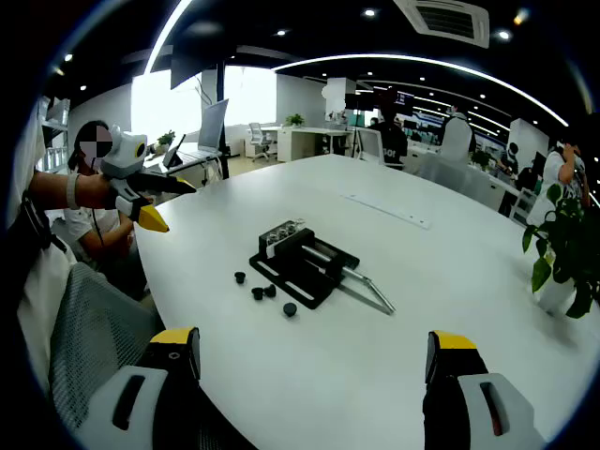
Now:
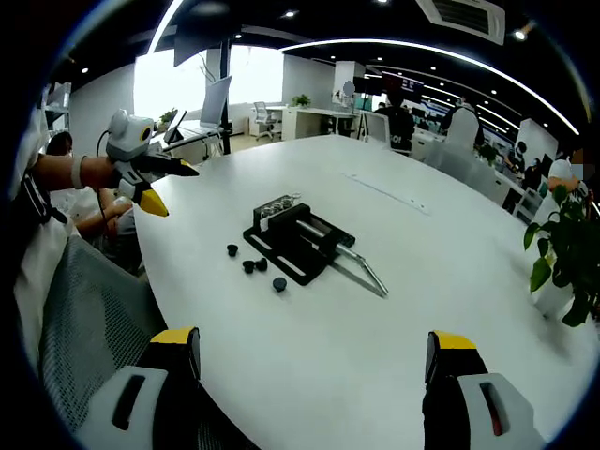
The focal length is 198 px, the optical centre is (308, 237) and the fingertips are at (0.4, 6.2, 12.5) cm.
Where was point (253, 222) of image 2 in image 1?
[259, 249]
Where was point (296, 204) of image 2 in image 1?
[300, 230]
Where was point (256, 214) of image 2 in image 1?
[262, 240]
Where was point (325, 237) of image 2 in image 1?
[331, 261]
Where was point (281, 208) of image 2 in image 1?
[286, 234]
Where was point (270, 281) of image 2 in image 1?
[280, 307]
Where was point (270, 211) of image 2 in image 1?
[275, 238]
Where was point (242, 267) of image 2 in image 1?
[251, 294]
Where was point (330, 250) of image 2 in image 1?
[337, 273]
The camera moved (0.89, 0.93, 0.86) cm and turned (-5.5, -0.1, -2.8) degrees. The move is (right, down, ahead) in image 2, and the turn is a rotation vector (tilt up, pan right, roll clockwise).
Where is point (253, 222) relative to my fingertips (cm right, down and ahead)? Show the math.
Match in image 1: (259, 249)
Lens distortion: small
With the camera's turn undone = (259, 249) rotated by (5.5, 0.1, 2.8) degrees = (259, 228)
Disparity in x = 259 − 253 = 6 px, too small to triangulate
Depth by eye ≈ 33.3 cm
Right of the camera ≈ -9.5 cm
Down from the camera ≈ -2.5 cm
Offset = (right, down, depth) − fingertips = (-9.5, -2.5, 33.3) − (0.4, 6.2, 12.5) = (-9.9, -8.7, 20.8) cm
Between the fingers? no
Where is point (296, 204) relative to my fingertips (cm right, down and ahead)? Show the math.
Match in image 1: (300, 230)
Lens distortion: small
With the camera's turn undone = (300, 230) rotated by (5.5, 0.1, 2.8) degrees = (301, 210)
Disparity in y = 210 − 204 = 6 px, too small to triangulate
Depth by eye ≈ 34.8 cm
Right of the camera = (x − centre x) × depth / focal length = (296 − 308) × 34.8 / 198 = -2.1 cm
Down from the camera = (y − centre y) × depth / focal length = (204 − 237) × 34.8 / 198 = -5.8 cm
Offset = (right, down, depth) − fingertips = (-2.1, -5.8, 34.8) − (0.4, 6.2, 12.5) = (-2.5, -12.0, 22.3) cm
Between the fingers? no
